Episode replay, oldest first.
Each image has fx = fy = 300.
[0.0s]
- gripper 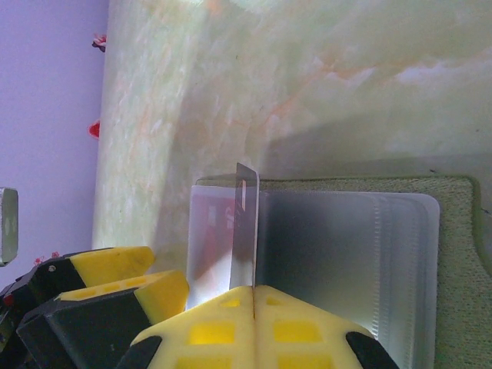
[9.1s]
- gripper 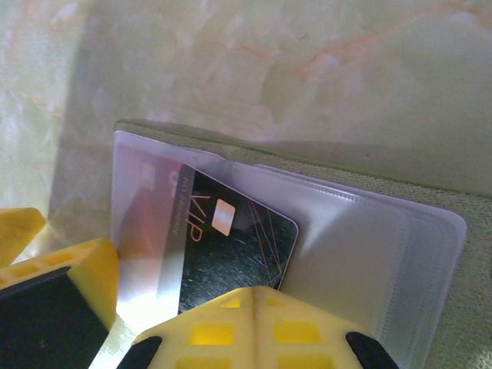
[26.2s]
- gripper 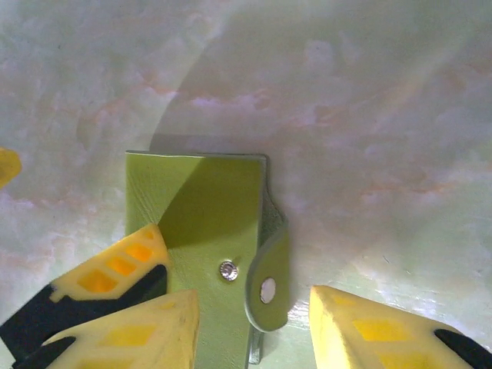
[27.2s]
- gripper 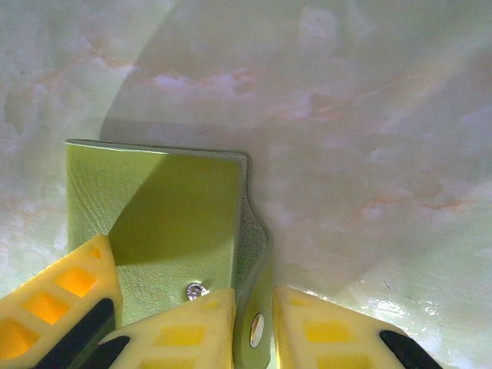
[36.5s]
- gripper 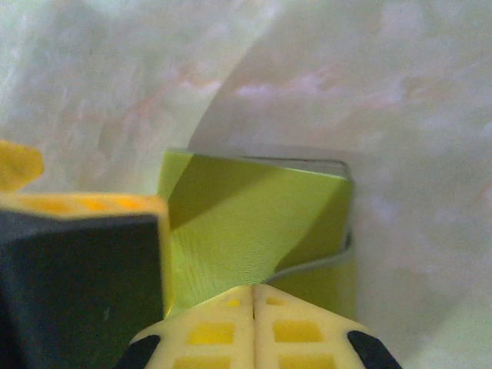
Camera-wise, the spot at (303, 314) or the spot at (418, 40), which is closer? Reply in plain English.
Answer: Of the spot at (303, 314) and the spot at (418, 40), nearest the camera position is the spot at (303, 314).
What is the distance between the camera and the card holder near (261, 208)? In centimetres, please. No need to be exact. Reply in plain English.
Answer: The photo places the card holder near (261, 208) at a depth of 10 centimetres.
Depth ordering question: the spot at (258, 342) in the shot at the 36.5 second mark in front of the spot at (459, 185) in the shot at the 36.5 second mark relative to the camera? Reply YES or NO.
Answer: YES
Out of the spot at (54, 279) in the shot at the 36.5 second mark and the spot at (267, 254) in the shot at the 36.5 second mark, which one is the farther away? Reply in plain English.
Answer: When the spot at (54, 279) in the shot at the 36.5 second mark and the spot at (267, 254) in the shot at the 36.5 second mark are compared by camera distance, the farther is the spot at (267, 254) in the shot at the 36.5 second mark.
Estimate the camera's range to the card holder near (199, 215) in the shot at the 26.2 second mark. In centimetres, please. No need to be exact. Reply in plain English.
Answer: Looking through the camera, the card holder near (199, 215) in the shot at the 26.2 second mark is about 14 centimetres away.
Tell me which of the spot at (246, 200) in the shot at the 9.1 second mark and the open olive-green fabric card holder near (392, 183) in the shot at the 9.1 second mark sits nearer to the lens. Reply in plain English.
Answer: Depth-wise, of the spot at (246, 200) in the shot at the 9.1 second mark and the open olive-green fabric card holder near (392, 183) in the shot at the 9.1 second mark, the nearer is the open olive-green fabric card holder near (392, 183) in the shot at the 9.1 second mark.
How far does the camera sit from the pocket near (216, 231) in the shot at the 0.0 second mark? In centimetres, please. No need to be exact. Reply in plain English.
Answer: The distance from the camera to the pocket near (216, 231) in the shot at the 0.0 second mark is 17 centimetres.
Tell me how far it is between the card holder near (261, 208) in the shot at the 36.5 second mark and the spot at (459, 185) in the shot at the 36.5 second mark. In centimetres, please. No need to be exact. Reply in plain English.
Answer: Straight-line distance, the card holder near (261, 208) in the shot at the 36.5 second mark to the spot at (459, 185) in the shot at the 36.5 second mark: 6 centimetres.
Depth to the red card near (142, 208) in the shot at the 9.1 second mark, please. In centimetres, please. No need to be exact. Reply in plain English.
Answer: Along the camera's viewing axis, the red card near (142, 208) in the shot at the 9.1 second mark is 15 centimetres out.
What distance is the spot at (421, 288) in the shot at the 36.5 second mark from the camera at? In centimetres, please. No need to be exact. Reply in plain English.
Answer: By my estimate, the spot at (421, 288) in the shot at the 36.5 second mark is 9 centimetres from the camera.
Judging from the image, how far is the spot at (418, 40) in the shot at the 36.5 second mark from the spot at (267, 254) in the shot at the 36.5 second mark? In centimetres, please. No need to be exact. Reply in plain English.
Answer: The real-world distance between the spot at (418, 40) in the shot at the 36.5 second mark and the spot at (267, 254) in the shot at the 36.5 second mark is approximately 9 centimetres.
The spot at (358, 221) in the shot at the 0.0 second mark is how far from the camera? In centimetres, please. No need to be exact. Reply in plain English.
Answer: The spot at (358, 221) in the shot at the 0.0 second mark lies at roughly 10 centimetres from the camera.
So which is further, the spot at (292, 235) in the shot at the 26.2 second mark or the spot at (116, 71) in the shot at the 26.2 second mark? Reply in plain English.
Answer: Of the spot at (292, 235) in the shot at the 26.2 second mark and the spot at (116, 71) in the shot at the 26.2 second mark, the more distant from the viewpoint is the spot at (116, 71) in the shot at the 26.2 second mark.
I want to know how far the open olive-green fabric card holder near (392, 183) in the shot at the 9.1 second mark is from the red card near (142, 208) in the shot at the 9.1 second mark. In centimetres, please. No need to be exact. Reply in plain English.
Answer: The distance from the open olive-green fabric card holder near (392, 183) in the shot at the 9.1 second mark to the red card near (142, 208) in the shot at the 9.1 second mark is 11 centimetres.
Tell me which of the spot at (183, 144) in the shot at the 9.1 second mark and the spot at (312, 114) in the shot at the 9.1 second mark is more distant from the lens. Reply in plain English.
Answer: Ranking the spot at (183, 144) in the shot at the 9.1 second mark and the spot at (312, 114) in the shot at the 9.1 second mark by depth, the farther comes out as the spot at (183, 144) in the shot at the 9.1 second mark.
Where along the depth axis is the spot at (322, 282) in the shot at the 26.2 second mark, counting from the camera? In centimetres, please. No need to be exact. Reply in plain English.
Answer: The spot at (322, 282) in the shot at the 26.2 second mark has a depth from the camera of 14 centimetres.
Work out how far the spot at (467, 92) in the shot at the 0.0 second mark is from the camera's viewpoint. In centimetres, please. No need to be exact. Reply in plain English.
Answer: The camera sees the spot at (467, 92) in the shot at the 0.0 second mark at a depth of 8 centimetres.
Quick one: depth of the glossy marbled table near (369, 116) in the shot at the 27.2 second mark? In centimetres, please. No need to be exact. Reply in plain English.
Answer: The glossy marbled table near (369, 116) in the shot at the 27.2 second mark lies at roughly 10 centimetres from the camera.
